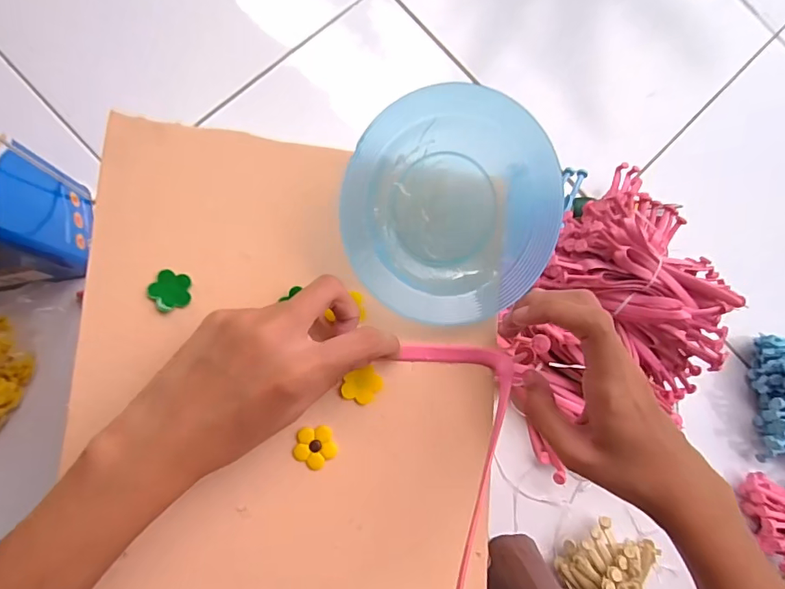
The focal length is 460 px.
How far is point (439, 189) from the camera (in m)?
0.256
